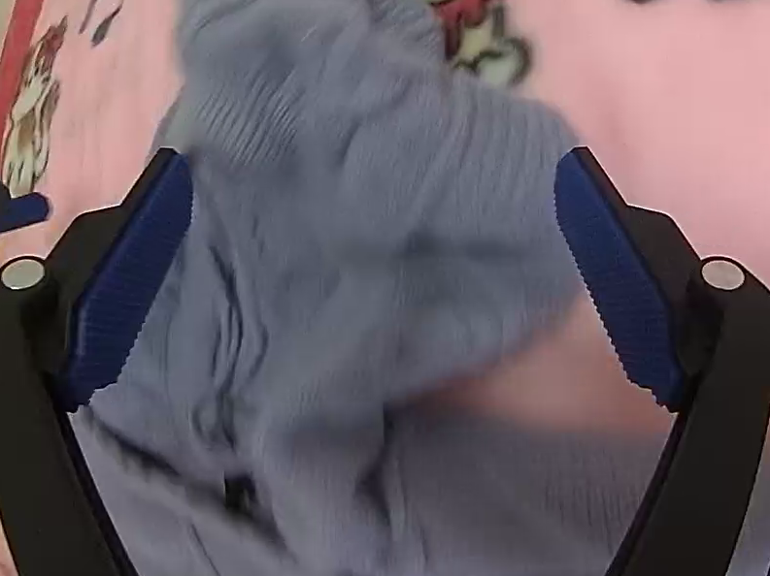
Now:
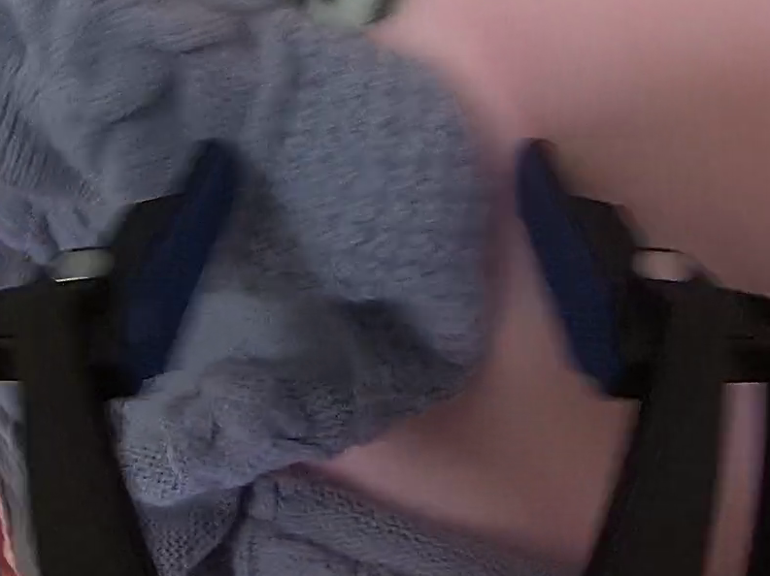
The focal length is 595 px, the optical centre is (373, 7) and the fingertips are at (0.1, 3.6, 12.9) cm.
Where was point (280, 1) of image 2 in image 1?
[444, 68]
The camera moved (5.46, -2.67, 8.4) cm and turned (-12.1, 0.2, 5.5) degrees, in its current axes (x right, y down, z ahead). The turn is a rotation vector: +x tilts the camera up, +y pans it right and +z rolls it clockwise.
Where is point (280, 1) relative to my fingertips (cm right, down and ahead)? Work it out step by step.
In image 1: (444, 68)
Lens distortion: small
Corrected for the turn = (444, 68) rotated by (12.1, -0.2, -5.5) degrees = (441, -65)
Disparity in x = 441 − 280 = 161 px
Pixels from centre = 441 − 373 = 68 px
Depth = (focal length × move right − pixels from centre × move ahead) / disparity = (595 × 5.46 − 68 × 8.4) / 161 = (3248.7 − 571.2) / 161 = 2677.5 / 161 = 16.6 cm
Right of the camera = (x − centre x) × depth / focal length = (280 − 373) × 16.6 / 595 = -2.6 cm
Down from the camera = (y − centre y) × depth / focal length = (1 − 7) × 16.6 / 595 = -0.2 cm
Offset = (right, down, depth) − fingertips = (-2.6, -0.2, 16.6) − (0.1, 3.6, 12.9) = (-2.7, -3.8, 3.7) cm
Between the fingers? no
